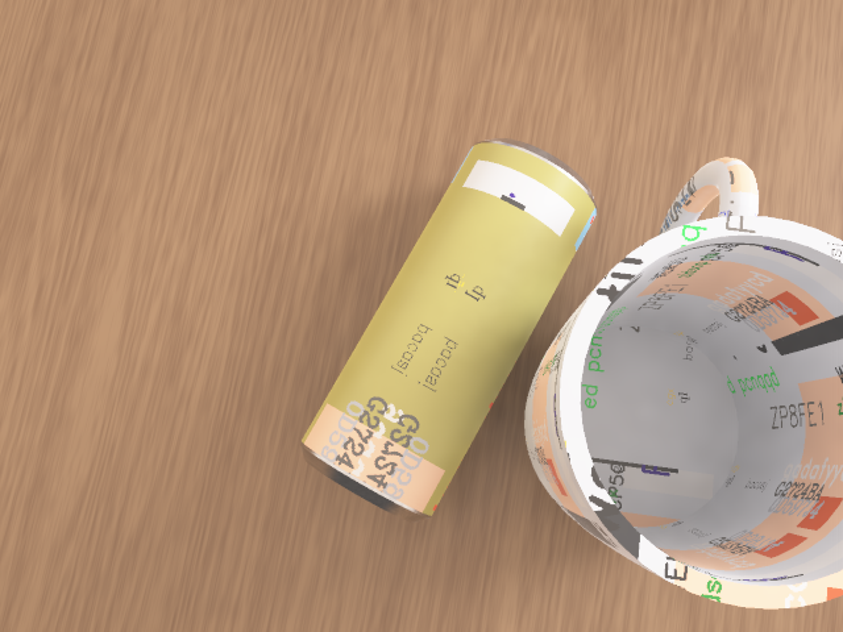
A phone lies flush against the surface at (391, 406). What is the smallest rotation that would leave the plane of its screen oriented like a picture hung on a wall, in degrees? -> approx. 85 degrees
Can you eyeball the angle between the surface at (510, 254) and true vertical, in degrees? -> approx. 74 degrees
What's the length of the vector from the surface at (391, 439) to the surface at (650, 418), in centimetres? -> approx. 10.5 cm
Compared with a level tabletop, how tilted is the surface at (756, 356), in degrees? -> approx. 87 degrees
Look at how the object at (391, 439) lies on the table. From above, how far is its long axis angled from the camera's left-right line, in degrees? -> approx. 61 degrees
